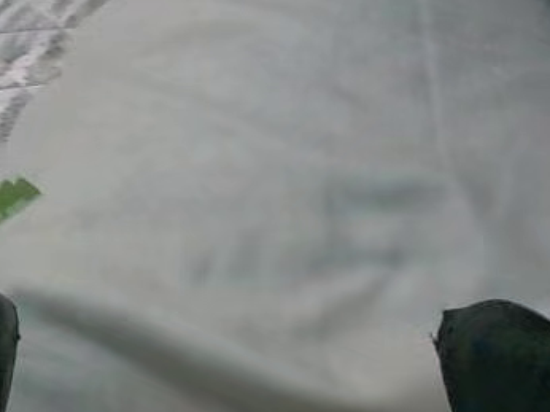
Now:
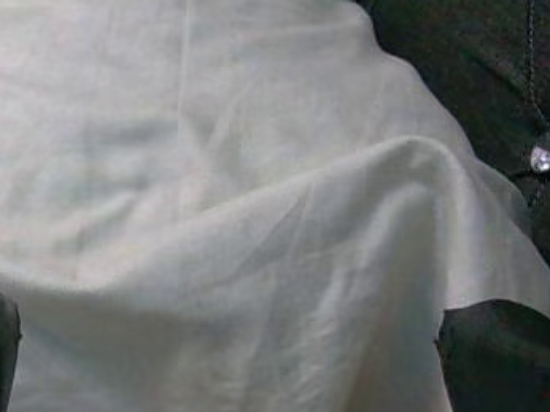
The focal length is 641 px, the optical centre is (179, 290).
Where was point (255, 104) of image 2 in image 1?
[536, 166]
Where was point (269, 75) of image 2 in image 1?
[544, 127]
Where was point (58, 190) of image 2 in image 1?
[292, 255]
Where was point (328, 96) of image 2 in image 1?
out of view
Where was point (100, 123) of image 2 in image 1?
[344, 176]
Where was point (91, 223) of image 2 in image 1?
[335, 302]
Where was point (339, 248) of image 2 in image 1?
out of view
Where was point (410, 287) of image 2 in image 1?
out of view
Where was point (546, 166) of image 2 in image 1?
out of view
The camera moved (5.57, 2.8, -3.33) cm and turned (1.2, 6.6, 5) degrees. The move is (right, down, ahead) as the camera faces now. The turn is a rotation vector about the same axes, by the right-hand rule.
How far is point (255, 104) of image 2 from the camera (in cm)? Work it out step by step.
Same point in image 1: (536, 166)
Lens distortion: small
Without the rotation = (536, 166) rotated by (-1.2, -6.6, -5) degrees = (433, 160)
Disparity in x = 433 - 255 = 178 px
Pixels from centre = 433 - 179 = 254 px
Depth = (focal length * move right - pixels from centre * move ahead) / disparity = (641 * 5.57 - 254 * (-3.33)) / 178 = (3570.37 - (-845.82)) / 178 = 4416.19 / 178 = 24.8 cm
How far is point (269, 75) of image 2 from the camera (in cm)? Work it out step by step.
Same point in image 1: (544, 127)
Lens distortion: small
Without the rotation = (544, 127) rotated by (-1.2, -6.6, -5) degrees = (437, 123)
Disparity in x = 437 - 269 = 168 px
Pixels from centre = 437 - 179 = 258 px
Depth = (focal length * move right - pixels from centre * move ahead) / disparity = (641 * 5.57 - 258 * (-3.33)) / 168 = (3570.37 - (-859.14)) / 168 = 4429.51 / 168 = 26.4 cm
